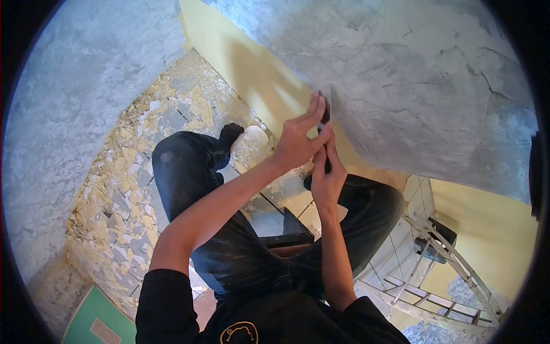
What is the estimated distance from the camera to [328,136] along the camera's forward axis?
294mm

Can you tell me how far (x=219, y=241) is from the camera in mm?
357

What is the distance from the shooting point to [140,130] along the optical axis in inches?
26.94

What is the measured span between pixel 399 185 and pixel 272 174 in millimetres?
1228

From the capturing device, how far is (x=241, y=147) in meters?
0.833

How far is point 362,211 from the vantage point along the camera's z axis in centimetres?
46.5

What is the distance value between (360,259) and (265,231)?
1.874ft

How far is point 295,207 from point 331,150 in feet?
2.238

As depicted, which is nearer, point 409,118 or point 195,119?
point 409,118

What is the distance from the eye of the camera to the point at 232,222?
0.387 meters

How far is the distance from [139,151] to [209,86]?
1.591ft

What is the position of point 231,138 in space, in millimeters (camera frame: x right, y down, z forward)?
(-182, -165, 749)

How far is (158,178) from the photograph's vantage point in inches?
10.93

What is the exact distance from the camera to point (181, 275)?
9.04 inches

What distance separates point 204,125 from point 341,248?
2.468 feet

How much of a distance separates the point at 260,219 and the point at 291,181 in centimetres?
25.7

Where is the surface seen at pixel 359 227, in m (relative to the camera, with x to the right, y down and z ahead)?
(0.248, 0.148, 0.445)

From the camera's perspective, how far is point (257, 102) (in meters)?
0.641

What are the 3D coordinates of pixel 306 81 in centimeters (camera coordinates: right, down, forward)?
(6.8, -18.8, 31.2)
